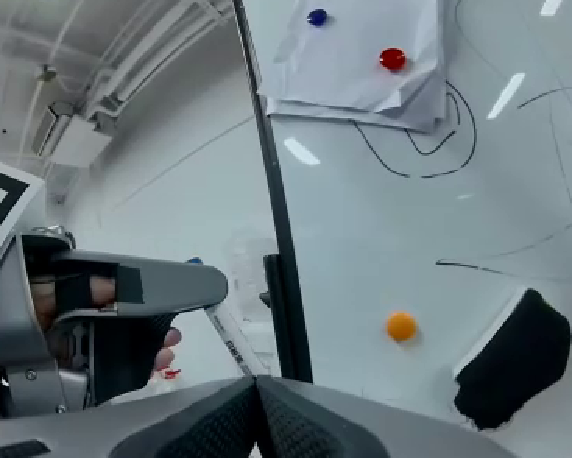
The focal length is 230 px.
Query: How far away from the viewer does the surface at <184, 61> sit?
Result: Roughly 202.5 cm.
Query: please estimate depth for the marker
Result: Estimated at 14.2 cm.
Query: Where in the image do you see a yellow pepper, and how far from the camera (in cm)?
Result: The camera can't see the yellow pepper from here.
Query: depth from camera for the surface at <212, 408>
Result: I'd say 6.4 cm.
